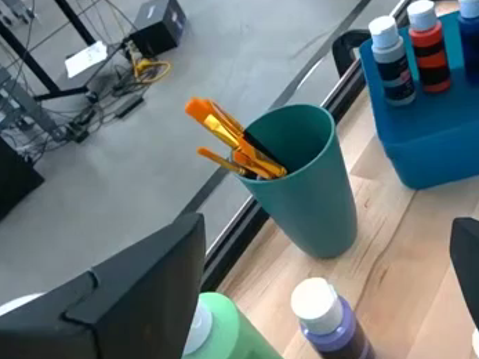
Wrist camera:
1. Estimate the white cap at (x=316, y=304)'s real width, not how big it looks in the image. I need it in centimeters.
Roughly 2.6 cm.
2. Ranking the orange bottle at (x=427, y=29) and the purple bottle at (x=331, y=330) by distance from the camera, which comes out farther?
The orange bottle is the farther one.
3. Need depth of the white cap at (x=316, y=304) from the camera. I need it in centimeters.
Looks like 25.7 cm.
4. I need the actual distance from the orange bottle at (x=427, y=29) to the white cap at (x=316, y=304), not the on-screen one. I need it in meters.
0.318 m or so.
